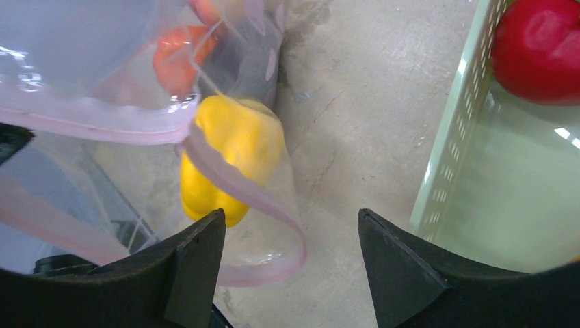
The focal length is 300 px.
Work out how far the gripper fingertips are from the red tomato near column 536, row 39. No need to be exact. 16 centimeters
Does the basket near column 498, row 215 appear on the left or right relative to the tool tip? right
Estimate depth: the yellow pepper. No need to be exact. 20 centimeters
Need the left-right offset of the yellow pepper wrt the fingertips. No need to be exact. left: 4 centimeters
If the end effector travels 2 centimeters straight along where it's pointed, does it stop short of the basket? yes
